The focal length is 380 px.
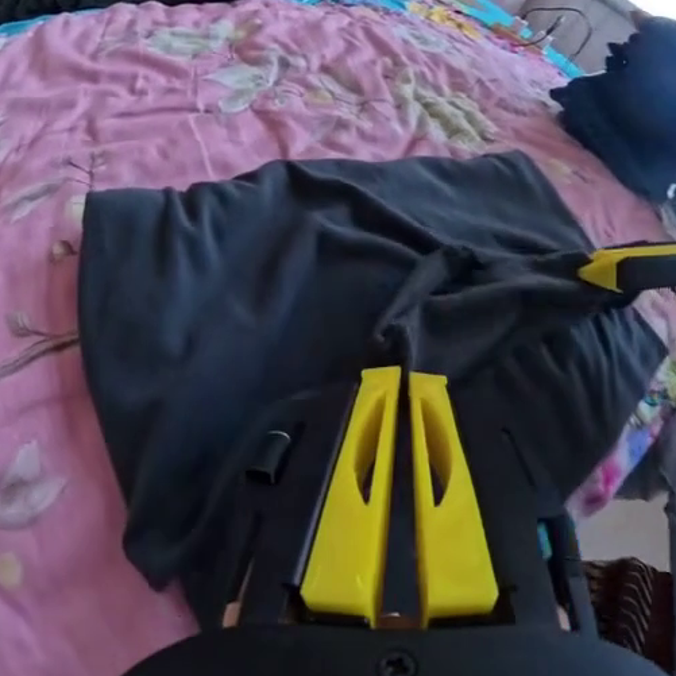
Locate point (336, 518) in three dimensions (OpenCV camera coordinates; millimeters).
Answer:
(-1, 37, 72)

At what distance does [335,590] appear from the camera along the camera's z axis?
59 mm

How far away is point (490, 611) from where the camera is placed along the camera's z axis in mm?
53

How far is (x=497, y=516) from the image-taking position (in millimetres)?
67

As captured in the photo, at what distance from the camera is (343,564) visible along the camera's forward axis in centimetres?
6.3

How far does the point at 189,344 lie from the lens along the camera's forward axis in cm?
19.2

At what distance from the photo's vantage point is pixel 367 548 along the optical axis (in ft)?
0.21

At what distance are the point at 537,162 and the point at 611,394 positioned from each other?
1.126 ft

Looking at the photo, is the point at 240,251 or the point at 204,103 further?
the point at 204,103

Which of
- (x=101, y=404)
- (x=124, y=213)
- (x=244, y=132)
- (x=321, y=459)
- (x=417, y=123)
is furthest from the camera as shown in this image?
(x=417, y=123)

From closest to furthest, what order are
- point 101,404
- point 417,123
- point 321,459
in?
1. point 321,459
2. point 101,404
3. point 417,123

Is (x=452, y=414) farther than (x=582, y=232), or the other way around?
(x=582, y=232)

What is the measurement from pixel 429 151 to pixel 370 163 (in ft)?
0.38

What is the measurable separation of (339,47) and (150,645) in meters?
0.65

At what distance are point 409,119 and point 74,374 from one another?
429 millimetres

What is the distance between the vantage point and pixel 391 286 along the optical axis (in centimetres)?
25.4

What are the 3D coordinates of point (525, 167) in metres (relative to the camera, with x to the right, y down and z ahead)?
(0.205, -0.200, 0.374)

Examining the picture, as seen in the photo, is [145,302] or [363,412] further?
[145,302]

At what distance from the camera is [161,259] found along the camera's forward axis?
0.20 metres

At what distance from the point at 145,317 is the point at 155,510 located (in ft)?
0.31

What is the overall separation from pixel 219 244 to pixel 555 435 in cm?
26.3

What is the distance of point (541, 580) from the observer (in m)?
0.05

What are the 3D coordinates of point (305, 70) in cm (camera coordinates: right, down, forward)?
(-5.4, -32.9, 41.1)
